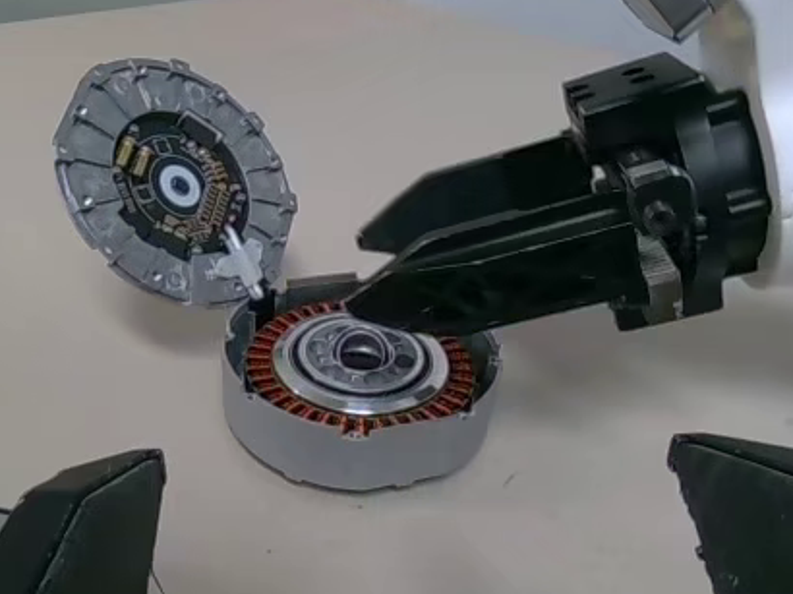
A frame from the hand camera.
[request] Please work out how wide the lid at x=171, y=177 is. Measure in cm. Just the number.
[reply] 8.2
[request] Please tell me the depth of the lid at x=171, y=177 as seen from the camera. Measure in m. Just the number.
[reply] 0.252
